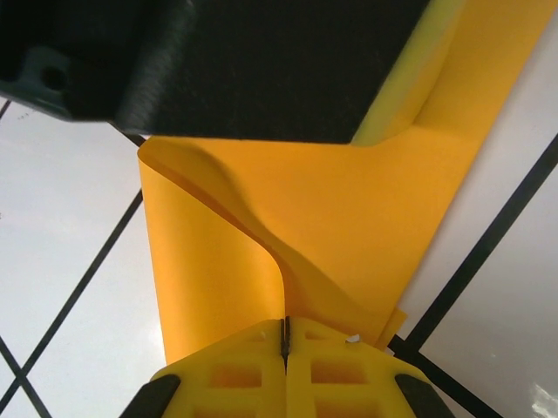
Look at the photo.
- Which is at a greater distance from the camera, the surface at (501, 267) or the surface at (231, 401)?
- The surface at (501, 267).
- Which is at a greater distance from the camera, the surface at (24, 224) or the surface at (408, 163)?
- The surface at (24, 224).
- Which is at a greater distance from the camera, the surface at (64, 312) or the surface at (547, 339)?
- The surface at (64, 312).
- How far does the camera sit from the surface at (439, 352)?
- Roughly 0.085 meters.
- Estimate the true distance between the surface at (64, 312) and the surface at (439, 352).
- Roughly 0.130 meters.
